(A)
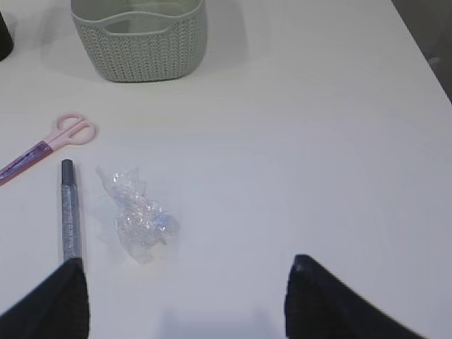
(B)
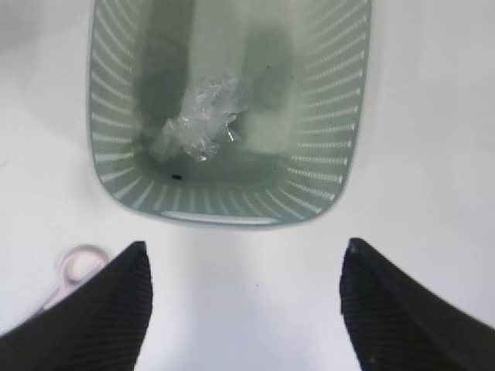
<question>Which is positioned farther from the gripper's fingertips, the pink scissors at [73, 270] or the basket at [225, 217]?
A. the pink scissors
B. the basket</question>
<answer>A</answer>
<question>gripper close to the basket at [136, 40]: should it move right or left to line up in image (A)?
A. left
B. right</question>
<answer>A</answer>
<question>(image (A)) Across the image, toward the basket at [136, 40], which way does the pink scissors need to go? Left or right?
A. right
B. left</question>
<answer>A</answer>
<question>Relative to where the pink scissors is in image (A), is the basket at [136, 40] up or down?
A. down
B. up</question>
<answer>B</answer>
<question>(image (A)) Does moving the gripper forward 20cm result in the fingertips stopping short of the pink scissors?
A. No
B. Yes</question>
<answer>B</answer>
